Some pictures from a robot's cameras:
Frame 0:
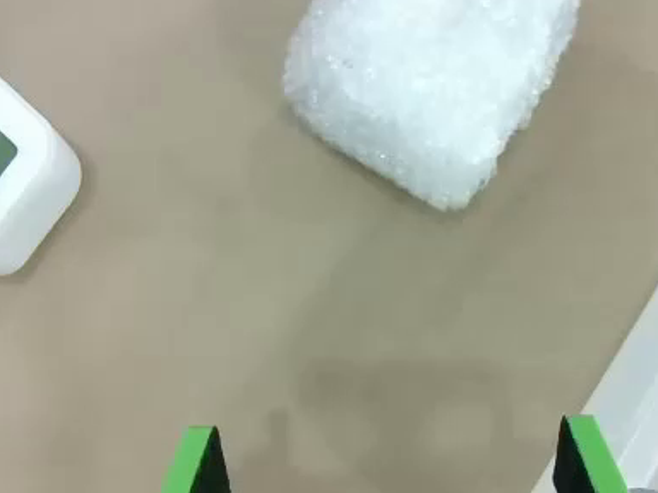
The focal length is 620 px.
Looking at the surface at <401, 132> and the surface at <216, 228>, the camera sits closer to the surface at <401, 132>.
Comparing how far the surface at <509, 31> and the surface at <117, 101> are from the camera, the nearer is the surface at <509, 31>.
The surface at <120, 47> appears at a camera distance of 27.8 cm.
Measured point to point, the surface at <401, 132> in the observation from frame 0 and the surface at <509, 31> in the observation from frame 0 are 5.9 cm apart.
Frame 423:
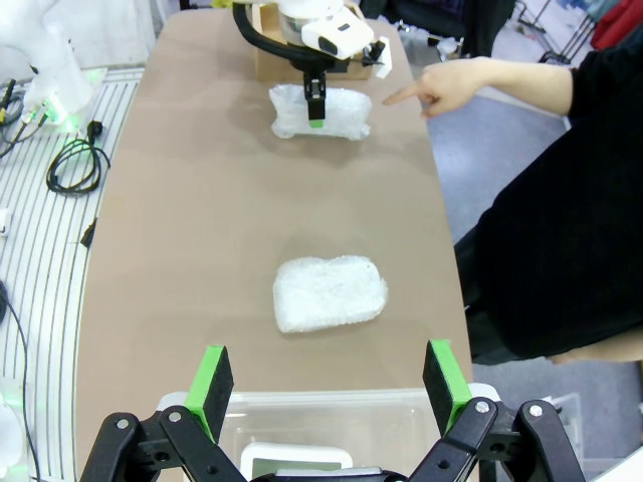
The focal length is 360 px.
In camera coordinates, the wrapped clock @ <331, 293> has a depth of 46.8 cm.
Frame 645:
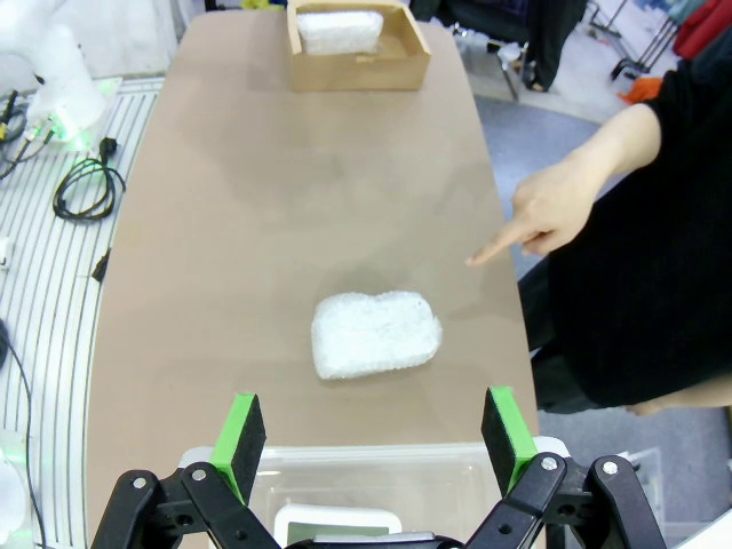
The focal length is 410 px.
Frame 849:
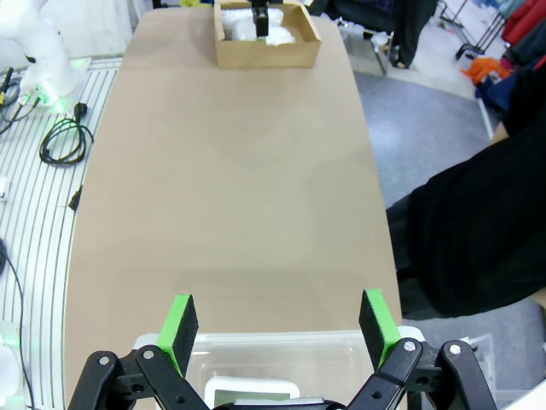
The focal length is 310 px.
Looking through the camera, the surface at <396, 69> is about 222.2 cm away.
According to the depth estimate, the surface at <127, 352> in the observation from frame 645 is 47.4 cm from the camera.
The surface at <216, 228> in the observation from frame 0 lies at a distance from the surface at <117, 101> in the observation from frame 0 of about 7.7 cm.
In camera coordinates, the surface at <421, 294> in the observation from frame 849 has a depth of 72.3 cm.
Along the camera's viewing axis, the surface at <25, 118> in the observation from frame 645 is 71.8 cm out.
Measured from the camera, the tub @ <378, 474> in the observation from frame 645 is 47.2 cm away.
